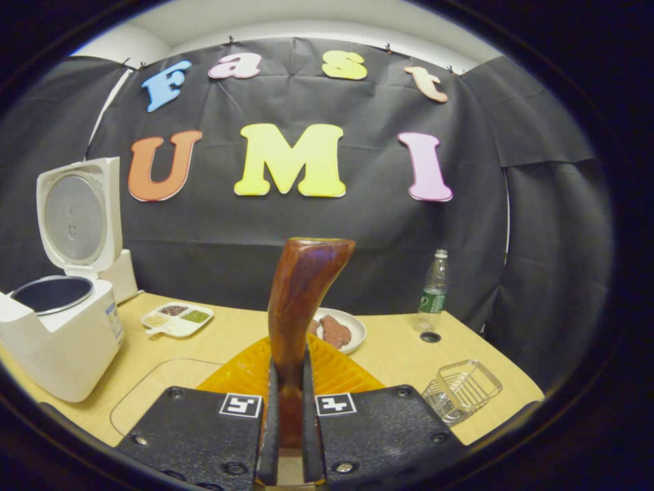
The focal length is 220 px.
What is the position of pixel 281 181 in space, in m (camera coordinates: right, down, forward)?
(-0.135, -0.225, 0.644)

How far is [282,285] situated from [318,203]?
59.5 cm

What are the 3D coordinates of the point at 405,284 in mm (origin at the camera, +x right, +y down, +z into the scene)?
(265, 142, 693)

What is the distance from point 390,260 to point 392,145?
1.464ft

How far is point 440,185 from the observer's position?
0.678 m

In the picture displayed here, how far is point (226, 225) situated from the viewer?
24.34 inches

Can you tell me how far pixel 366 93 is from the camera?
0.659 meters

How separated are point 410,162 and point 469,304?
647 millimetres

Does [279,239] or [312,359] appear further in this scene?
[279,239]

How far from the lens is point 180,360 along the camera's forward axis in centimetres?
27.2

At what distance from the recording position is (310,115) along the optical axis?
0.645 meters

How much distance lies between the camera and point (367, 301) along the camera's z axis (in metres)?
0.686

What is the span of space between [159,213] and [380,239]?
0.724 meters

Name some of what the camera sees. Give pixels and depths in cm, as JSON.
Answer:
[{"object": "dark reddish wooden spoon", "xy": [299, 300], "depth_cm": 8.4}]

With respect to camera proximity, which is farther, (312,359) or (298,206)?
(298,206)

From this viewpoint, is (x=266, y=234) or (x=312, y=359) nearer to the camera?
(x=312, y=359)

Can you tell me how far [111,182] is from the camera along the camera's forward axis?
200 millimetres

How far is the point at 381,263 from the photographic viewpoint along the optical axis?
2.236 ft
